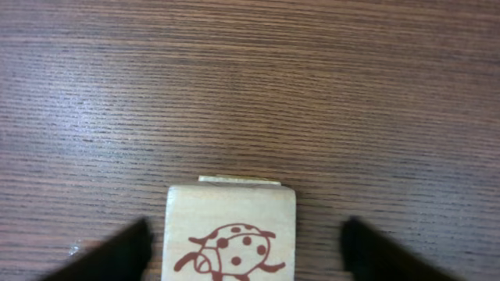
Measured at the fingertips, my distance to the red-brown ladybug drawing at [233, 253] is 3.9 cm.
